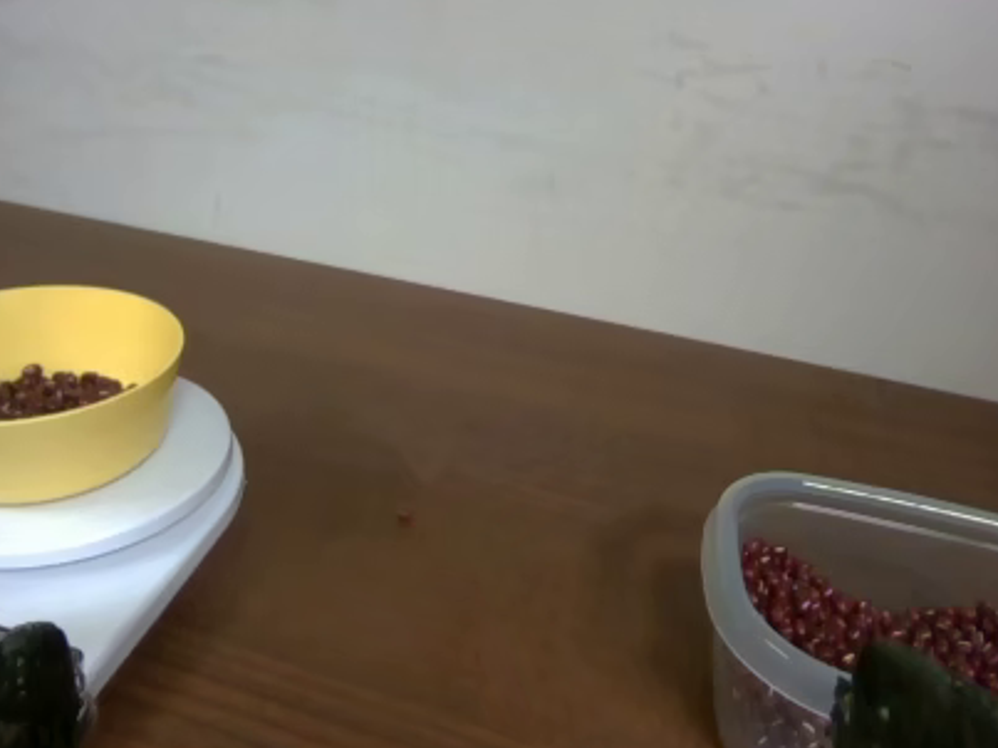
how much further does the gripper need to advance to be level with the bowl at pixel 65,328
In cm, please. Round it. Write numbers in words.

twenty-eight centimetres

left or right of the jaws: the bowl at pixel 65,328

left

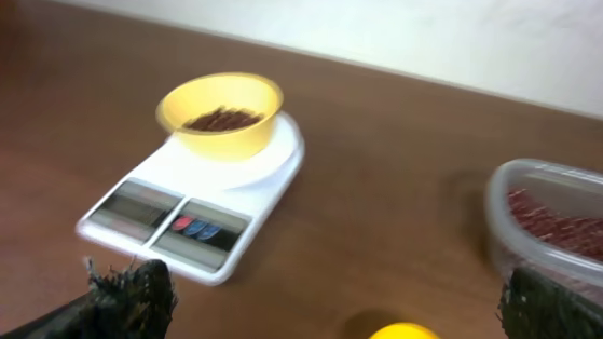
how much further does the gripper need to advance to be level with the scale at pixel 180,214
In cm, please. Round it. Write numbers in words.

twenty centimetres

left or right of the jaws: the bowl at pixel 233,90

left

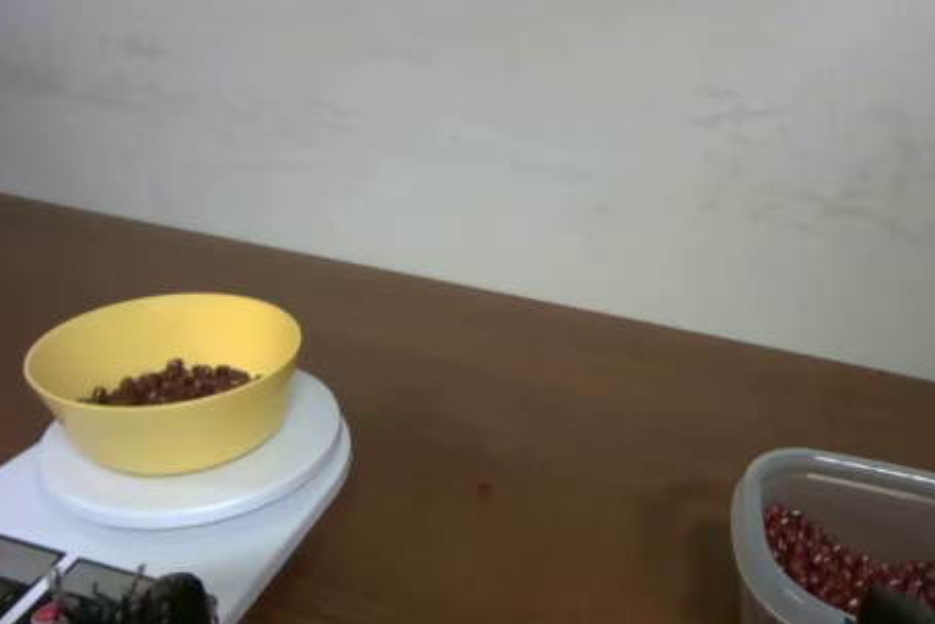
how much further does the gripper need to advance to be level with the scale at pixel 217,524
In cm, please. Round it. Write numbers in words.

eighteen centimetres

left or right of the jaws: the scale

left

